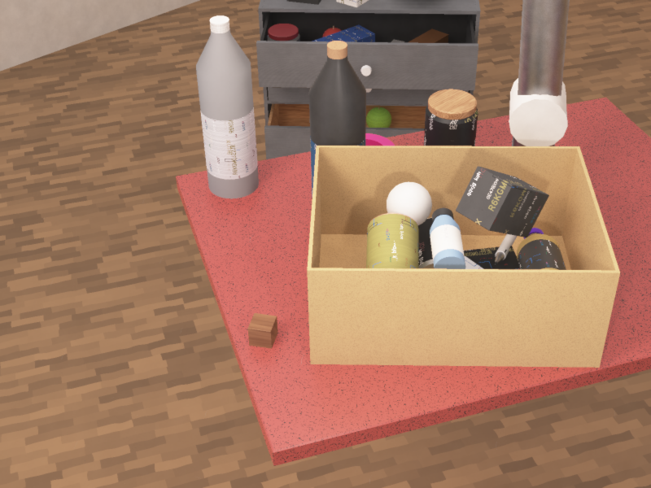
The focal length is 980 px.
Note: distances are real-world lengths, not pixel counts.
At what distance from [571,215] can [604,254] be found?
0.21 metres

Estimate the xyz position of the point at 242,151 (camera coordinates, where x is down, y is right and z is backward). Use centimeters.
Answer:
(-15.4, -13.9, -163.7)

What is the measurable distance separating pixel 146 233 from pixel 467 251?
1.81 meters

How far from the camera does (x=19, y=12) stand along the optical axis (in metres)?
3.86

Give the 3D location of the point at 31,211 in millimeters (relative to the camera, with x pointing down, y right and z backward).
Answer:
(-106, -948, -3161)

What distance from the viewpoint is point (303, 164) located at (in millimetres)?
1768

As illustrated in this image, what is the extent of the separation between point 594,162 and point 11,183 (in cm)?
216.6

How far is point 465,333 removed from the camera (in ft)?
4.35

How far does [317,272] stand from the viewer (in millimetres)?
1266

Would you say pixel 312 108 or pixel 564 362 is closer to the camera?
pixel 564 362

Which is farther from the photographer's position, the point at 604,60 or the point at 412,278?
the point at 604,60

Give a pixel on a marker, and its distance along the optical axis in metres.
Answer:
[504, 248], 1.423 metres

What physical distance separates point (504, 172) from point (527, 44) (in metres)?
0.20

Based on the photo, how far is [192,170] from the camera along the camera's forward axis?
3.33 meters

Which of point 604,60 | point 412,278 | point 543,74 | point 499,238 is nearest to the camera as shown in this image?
point 412,278

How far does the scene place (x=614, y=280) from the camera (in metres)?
1.26

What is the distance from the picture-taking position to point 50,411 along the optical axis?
247.8cm

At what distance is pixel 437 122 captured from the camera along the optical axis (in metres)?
1.65
